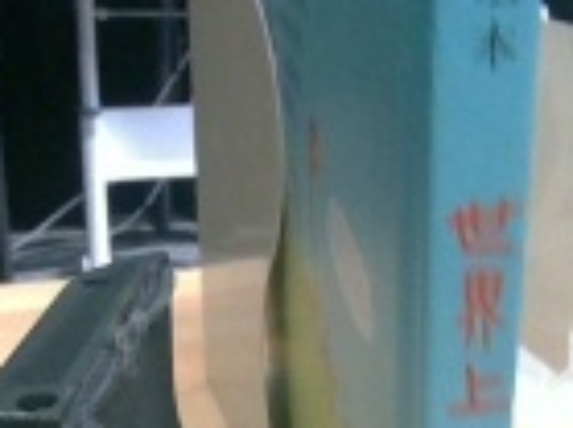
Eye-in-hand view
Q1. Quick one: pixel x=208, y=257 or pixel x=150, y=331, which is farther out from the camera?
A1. pixel x=208, y=257

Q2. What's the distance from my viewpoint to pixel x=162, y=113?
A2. 1.877 m

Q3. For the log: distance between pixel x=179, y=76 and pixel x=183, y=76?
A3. 0.009 m

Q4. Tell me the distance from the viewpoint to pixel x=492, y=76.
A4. 0.067 m

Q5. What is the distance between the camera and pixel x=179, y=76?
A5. 2.020 m

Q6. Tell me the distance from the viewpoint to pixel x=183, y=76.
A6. 2.018 m

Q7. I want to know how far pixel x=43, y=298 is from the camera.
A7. 0.455 m

